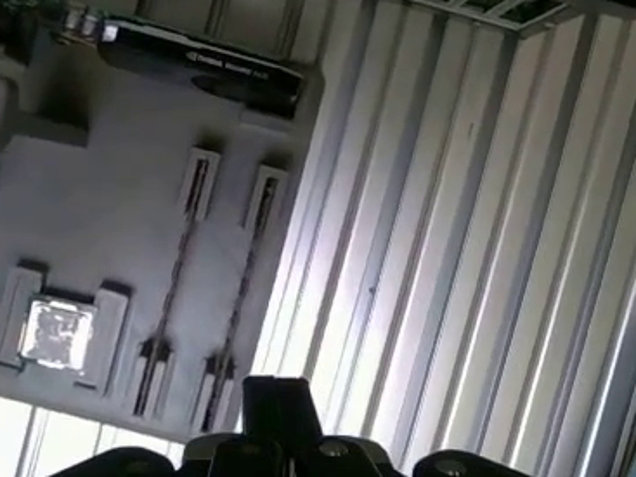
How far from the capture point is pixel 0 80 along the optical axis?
0.713ft

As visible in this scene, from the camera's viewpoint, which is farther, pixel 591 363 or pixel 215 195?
pixel 591 363

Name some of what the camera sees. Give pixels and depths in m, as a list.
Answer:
- grey holder (108, 181): 0.354 m
- ram (177, 267): 0.360 m

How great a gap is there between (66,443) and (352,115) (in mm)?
239

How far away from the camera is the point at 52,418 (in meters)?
0.369

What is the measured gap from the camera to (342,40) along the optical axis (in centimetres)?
37.0

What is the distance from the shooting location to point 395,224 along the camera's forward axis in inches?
15.10

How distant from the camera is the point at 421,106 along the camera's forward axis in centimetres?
37.9

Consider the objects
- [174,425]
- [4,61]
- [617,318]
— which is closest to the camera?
[4,61]

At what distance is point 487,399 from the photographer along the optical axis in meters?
0.401

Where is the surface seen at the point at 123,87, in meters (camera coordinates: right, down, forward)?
(-0.103, -0.080, 0.350)

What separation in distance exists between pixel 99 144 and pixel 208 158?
0.063 metres

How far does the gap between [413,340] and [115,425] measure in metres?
0.170

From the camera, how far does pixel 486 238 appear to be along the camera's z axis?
391mm

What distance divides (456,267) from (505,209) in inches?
1.65

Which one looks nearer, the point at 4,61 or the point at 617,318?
the point at 4,61

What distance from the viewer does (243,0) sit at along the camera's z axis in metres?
0.361

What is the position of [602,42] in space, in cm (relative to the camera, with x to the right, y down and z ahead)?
(15.5, -10.8, 38.9)
